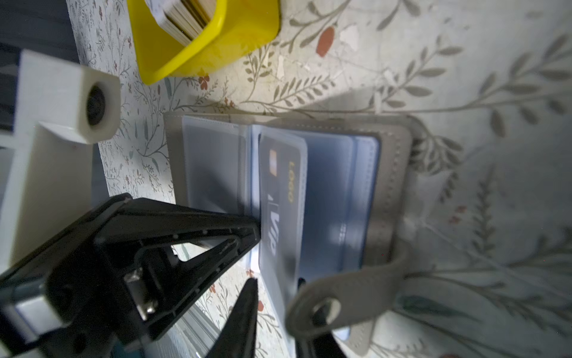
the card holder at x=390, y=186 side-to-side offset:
44mm to the right
